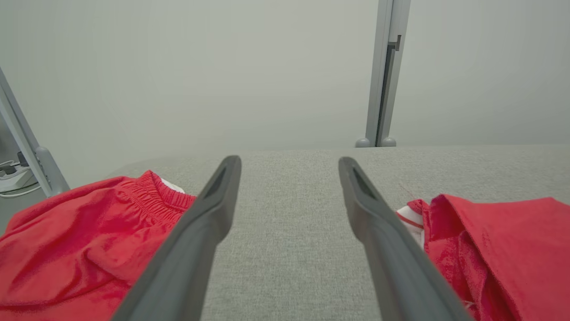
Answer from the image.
the spot at pixel column 84, row 70 camera distance ... 25.5 inches.
more remote of the spot at pixel column 364, row 95 and the spot at pixel column 358, row 282 ... The spot at pixel column 364, row 95.
the spot at pixel column 168, row 105 depth (from camera) ... 26.8 inches.
depth reading for the spot at pixel column 410, row 121 ... 25.8 inches.
camera range to the spot at pixel column 215, row 209 ... 3.0 inches.
the spot at pixel column 319, row 89 camera depth ... 24.7 inches.
distance between the spot at pixel column 358, row 282 and the spot at pixel column 364, row 95 ... 20.2 inches.
